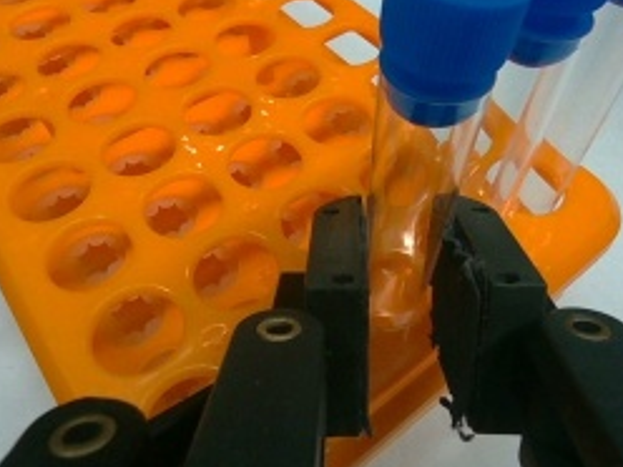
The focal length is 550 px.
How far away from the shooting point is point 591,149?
0.20 metres

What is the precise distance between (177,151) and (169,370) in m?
0.06

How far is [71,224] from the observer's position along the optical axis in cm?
12.6

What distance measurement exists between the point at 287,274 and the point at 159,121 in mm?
73

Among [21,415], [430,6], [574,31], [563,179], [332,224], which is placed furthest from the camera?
[21,415]

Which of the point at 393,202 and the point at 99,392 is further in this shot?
the point at 99,392

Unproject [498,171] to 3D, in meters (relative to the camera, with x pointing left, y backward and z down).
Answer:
(-0.031, -0.087, -0.010)

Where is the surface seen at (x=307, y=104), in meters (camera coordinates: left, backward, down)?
(0.001, -0.146, -0.035)

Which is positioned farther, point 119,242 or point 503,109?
point 119,242

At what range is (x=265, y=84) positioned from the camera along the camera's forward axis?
15.4 centimetres

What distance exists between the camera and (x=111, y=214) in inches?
5.01

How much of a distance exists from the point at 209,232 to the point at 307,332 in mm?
58

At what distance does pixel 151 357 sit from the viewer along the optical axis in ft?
0.35

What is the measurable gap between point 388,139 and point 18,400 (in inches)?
5.37

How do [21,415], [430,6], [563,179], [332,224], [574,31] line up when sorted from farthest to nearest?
[21,415] → [563,179] → [332,224] → [574,31] → [430,6]

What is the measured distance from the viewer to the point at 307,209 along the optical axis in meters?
0.13

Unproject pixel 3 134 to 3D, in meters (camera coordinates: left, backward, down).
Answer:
(0.080, -0.147, -0.026)

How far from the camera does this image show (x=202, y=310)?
0.369ft

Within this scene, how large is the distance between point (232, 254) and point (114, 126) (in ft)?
0.17

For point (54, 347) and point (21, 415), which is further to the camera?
point (21, 415)

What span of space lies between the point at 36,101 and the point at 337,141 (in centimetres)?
8.2

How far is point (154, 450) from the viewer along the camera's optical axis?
6.4 cm

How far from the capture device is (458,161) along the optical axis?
2.60 inches
